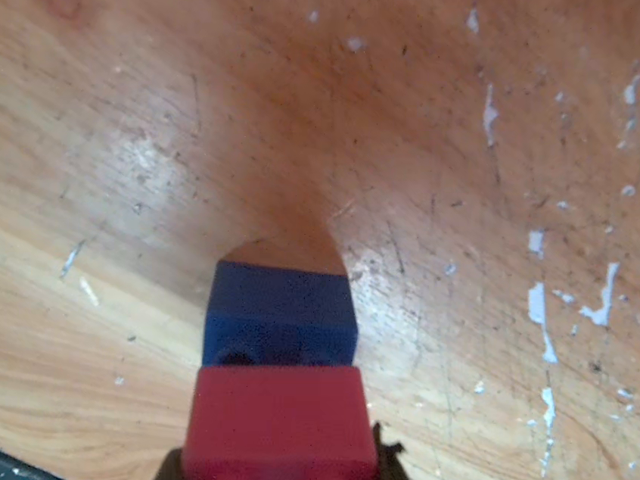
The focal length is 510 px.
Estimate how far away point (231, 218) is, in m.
0.12
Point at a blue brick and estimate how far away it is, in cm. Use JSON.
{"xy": [278, 314], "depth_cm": 10.1}
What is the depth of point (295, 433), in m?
0.08
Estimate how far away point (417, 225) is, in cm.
11.5
